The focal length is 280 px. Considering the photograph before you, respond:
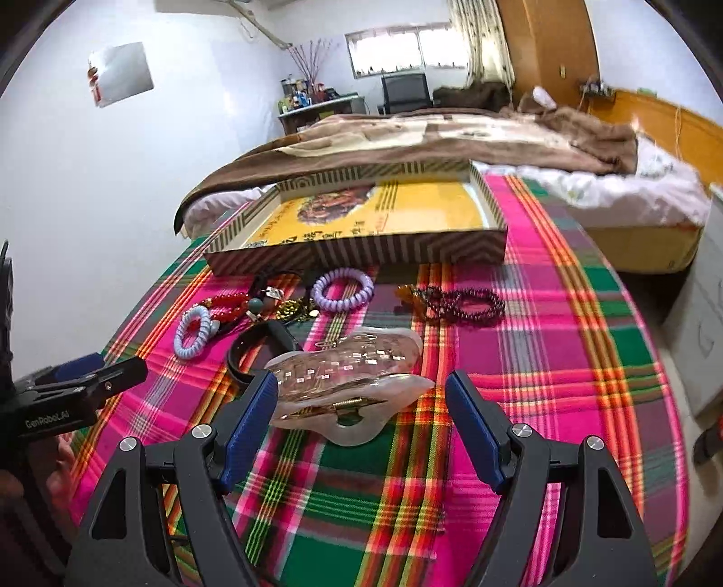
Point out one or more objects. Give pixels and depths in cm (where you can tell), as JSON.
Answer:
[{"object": "box floor", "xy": [384, 212], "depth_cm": 33.1}, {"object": "dark bead bracelet", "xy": [466, 305]}, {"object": "clear rose-gold hair clip", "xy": [348, 379]}]

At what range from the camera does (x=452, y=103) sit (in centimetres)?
180.0

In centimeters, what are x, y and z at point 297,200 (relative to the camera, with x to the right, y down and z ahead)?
(-10.6, -17.5, 44.4)

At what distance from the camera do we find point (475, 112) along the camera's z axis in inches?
57.21

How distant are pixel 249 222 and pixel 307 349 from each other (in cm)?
26.7

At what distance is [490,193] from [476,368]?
7.81 inches

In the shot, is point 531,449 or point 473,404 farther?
point 473,404

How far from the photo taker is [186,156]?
1285mm

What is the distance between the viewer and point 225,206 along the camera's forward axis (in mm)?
711

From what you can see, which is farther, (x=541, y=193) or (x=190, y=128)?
(x=190, y=128)

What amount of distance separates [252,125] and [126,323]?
220.4cm

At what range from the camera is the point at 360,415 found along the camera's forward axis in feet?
0.45

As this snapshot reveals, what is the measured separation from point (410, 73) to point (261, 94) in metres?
1.39

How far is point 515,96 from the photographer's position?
166.3 cm

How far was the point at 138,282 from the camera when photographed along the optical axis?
1093mm

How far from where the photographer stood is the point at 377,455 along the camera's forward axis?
0.433 ft

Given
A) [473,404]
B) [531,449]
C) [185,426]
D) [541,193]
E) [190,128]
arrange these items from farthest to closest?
[190,128] → [541,193] → [185,426] → [473,404] → [531,449]

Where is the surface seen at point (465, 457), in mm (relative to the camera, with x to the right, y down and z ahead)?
(54, 79, 120)
